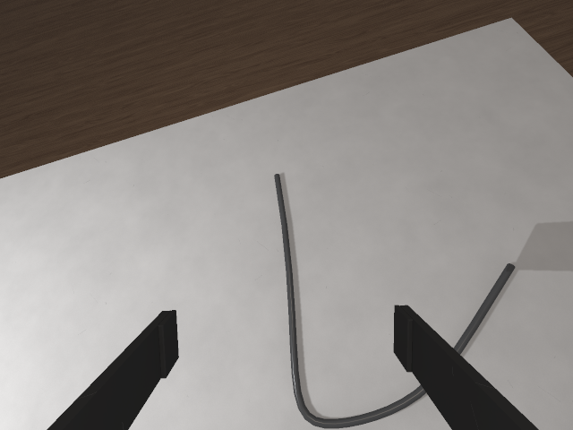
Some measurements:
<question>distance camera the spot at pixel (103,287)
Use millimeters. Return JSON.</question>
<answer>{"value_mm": 334}</answer>
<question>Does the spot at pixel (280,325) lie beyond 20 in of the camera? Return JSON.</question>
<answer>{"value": false}</answer>
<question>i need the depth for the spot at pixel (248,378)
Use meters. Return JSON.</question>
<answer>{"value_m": 0.276}</answer>
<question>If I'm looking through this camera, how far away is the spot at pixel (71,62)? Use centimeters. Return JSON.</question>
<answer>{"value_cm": 157.7}</answer>
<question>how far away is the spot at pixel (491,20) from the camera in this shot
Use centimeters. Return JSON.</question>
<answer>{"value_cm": 128.2}</answer>
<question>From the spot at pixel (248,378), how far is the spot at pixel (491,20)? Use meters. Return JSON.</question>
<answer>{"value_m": 1.672}</answer>
